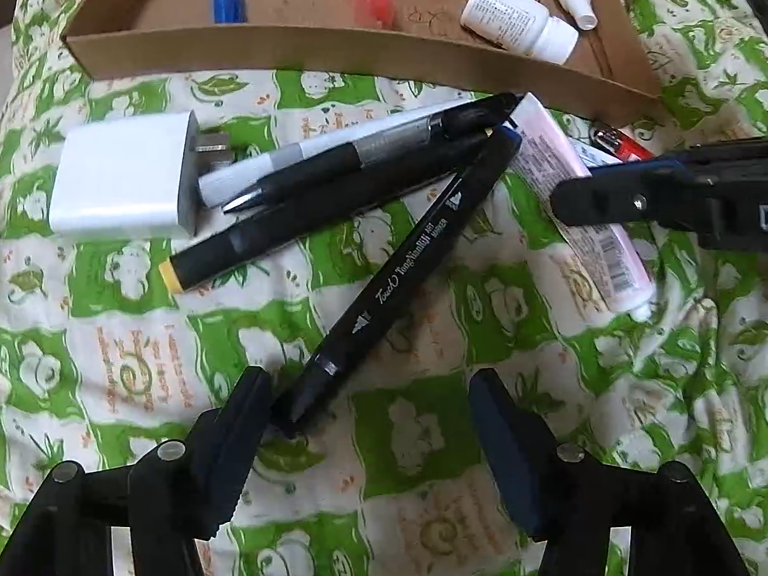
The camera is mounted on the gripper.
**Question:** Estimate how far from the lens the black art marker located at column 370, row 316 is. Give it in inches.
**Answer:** ~4.7 in.

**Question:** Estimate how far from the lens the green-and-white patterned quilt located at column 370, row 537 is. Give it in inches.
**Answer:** ~4.3 in.

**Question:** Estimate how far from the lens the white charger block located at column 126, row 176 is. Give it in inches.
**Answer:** ~4.5 in.

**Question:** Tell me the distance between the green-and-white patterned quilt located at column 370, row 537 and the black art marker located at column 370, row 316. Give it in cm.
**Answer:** ~7.6 cm.

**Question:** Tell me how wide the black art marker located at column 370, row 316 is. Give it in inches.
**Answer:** ~0.5 in.

